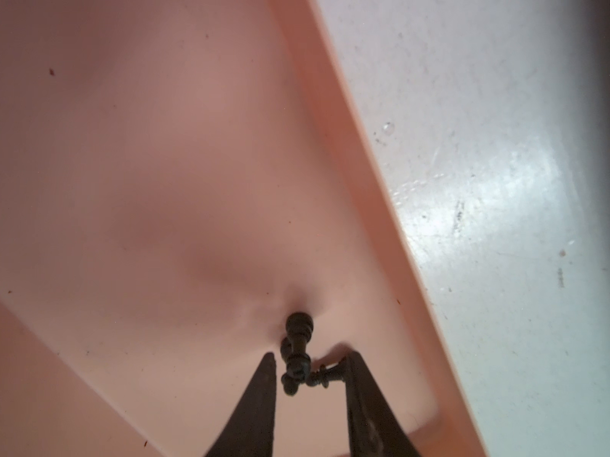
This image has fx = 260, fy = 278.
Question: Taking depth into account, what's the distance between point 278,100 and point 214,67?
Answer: Just about 2.3 centimeters.

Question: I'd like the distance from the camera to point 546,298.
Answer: Looks like 11.1 centimeters.

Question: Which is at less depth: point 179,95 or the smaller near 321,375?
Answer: The nearer one is point 179,95.

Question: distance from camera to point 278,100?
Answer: Point 278,100 sits about 8.6 centimeters away.

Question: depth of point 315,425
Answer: Approximately 14.7 centimeters.

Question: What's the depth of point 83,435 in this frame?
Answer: Roughly 13.6 centimeters from the viewpoint.

